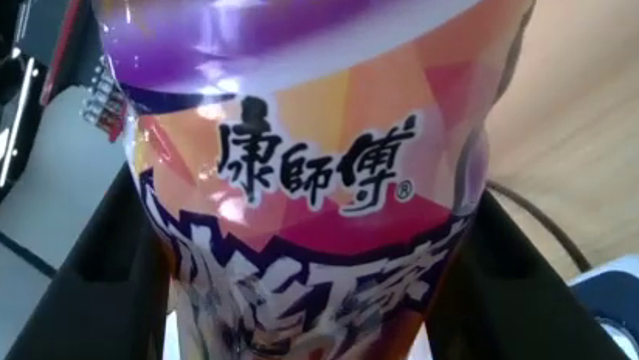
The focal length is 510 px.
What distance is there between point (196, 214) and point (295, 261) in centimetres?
1.6

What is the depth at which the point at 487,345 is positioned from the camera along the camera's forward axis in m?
0.077

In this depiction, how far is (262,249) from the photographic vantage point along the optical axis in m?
0.072

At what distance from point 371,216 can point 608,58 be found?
31.2 centimetres

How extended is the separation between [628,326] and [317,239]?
134mm

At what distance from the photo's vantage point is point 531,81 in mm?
380

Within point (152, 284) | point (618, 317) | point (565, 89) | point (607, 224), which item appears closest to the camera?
point (152, 284)

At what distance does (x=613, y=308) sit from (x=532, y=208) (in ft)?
0.516

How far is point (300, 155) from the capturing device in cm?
6.4

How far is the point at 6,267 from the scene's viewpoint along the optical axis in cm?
56.4

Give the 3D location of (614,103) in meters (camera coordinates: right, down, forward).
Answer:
(0.162, -0.043, 0.305)

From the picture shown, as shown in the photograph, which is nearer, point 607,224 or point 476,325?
point 476,325

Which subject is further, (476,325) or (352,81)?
(476,325)

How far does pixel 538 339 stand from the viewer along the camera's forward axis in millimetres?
76

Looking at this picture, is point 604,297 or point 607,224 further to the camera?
point 607,224

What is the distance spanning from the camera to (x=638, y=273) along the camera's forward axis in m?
0.168

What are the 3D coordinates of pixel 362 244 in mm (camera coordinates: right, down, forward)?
(6, 9, 73)

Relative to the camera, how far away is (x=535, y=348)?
7.5 cm

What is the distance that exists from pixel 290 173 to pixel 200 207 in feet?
0.049

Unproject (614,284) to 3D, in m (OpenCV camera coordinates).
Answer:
(0.089, 0.032, 0.172)

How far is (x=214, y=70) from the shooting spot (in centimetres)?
5.9

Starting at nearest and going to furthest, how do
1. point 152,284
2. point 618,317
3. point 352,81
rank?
point 352,81, point 152,284, point 618,317

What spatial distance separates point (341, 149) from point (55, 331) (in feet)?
0.154
